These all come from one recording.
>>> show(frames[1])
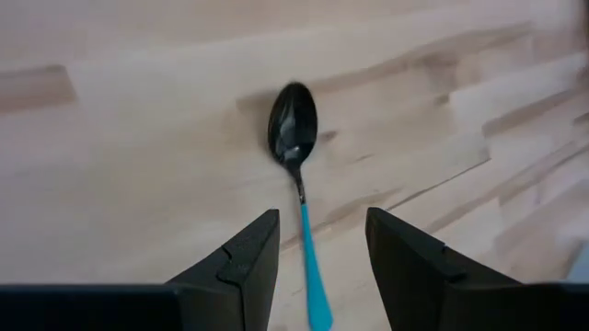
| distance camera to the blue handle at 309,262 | 0.24 meters |
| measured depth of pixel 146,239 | 0.20 meters |
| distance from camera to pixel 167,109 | 0.20 meters |
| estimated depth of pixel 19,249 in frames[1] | 0.17 meters |
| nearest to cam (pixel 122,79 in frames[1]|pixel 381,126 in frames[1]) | pixel 122,79 in frames[1] |
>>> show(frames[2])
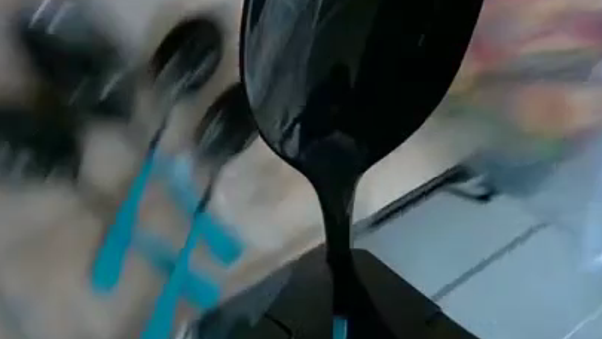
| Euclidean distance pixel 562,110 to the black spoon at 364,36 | 0.24 meters |
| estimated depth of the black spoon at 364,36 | 0.10 meters |
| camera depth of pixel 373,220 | 0.40 meters |
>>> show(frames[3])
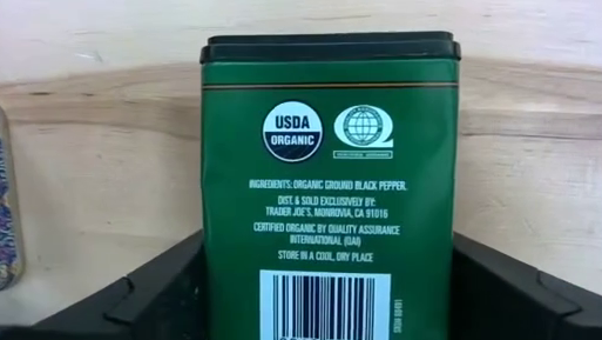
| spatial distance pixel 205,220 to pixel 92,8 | 0.09 meters |
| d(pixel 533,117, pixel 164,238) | 0.12 meters |
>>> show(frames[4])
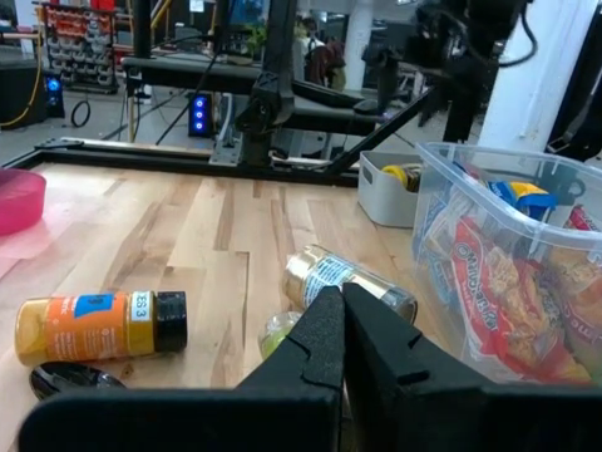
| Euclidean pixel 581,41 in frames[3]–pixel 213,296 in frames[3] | 0.12 meters |
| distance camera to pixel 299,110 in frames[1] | 0.21 meters |
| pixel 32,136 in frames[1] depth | 0.17 meters |
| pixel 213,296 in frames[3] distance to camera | 0.08 meters |
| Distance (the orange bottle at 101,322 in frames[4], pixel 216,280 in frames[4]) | 0.16 meters |
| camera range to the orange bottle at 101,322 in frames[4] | 0.28 meters |
